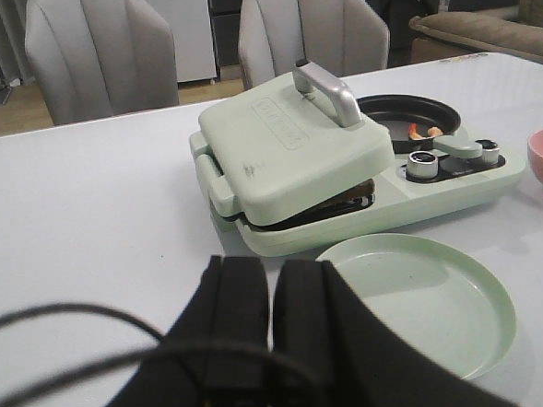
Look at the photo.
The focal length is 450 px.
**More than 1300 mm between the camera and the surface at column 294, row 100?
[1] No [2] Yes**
1

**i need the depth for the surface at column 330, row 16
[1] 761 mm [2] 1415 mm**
2

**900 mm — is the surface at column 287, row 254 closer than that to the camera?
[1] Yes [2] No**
1

